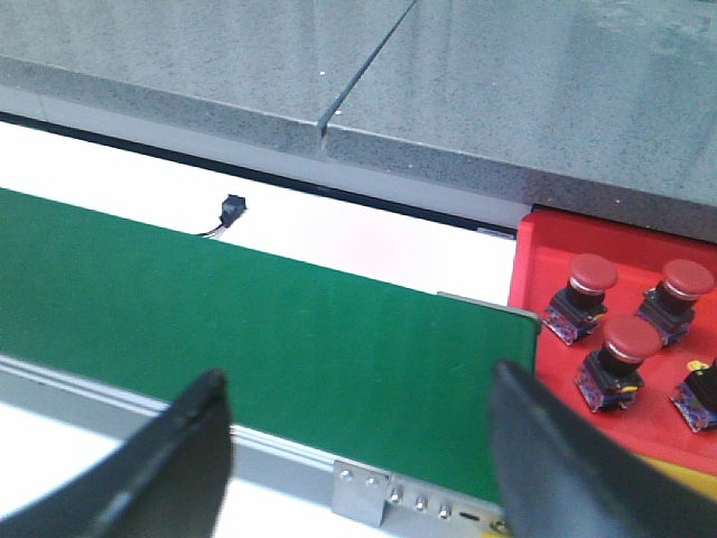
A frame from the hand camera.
Suppose the camera sits at the origin with axes x forward, y left, z up. Where, in millimetres, is the small black connector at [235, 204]?
=> (594, 128, 55)
